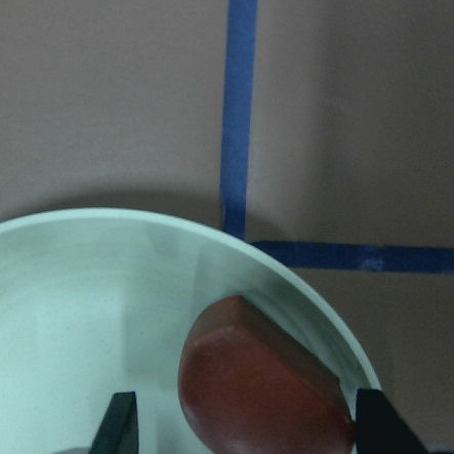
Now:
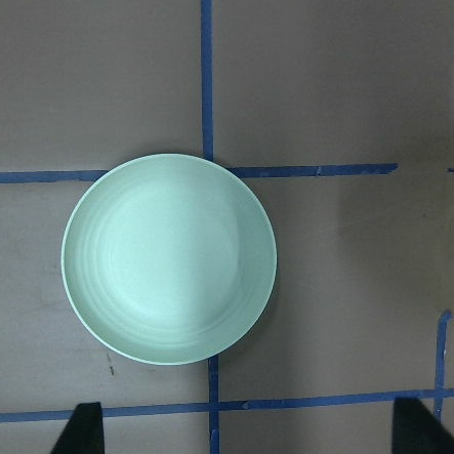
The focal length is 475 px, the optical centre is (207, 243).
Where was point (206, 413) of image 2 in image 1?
out of view
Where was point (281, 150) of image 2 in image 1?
[428, 205]
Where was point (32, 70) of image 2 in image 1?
out of view
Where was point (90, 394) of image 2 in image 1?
out of view
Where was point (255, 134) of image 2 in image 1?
[364, 160]
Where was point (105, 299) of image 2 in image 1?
out of view
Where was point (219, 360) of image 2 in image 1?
out of view
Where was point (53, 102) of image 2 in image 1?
out of view
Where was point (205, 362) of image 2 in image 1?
out of view
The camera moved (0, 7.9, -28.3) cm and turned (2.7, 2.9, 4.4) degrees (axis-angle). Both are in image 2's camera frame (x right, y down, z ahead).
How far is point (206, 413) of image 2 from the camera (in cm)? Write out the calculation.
Same point in image 1: out of view, so can't triangulate
Depth by eye: about 49.6 cm
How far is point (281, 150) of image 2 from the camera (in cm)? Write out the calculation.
Same point in image 1: (428, 205)
Lens distortion: small
Without the rotation = (428, 205) rotated by (-2.7, -2.9, -4.4) degrees = (396, 213)
Shift in x = 396 - 281 = 115 px
Pixels from centre = 396 - 207 = 189 px
Depth = (focal length * move right - pixels from centre * move ahead) / shift = (475 * 0 - 189 * (-28.3)) / 115 = (0 - (-5348.7)) / 115 = 5348.7 / 115 = 46.5 cm
